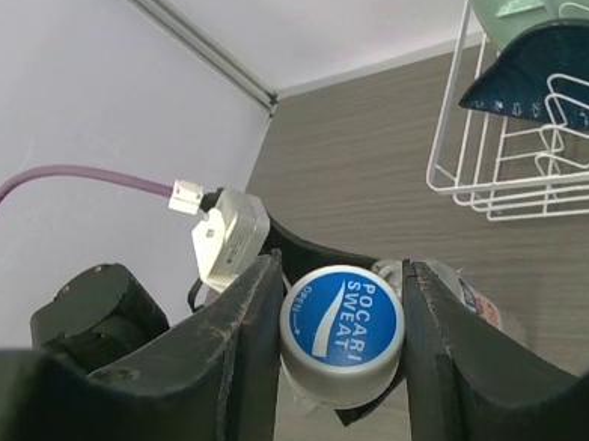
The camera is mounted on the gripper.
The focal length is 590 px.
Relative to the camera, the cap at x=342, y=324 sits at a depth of 13.2 cm.
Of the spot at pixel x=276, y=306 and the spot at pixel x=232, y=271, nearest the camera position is the spot at pixel x=276, y=306.
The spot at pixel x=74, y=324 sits 35.1 cm from the camera.
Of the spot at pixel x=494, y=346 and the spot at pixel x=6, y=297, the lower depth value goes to the spot at pixel x=494, y=346.
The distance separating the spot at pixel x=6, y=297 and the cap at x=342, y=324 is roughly 73.1 cm.
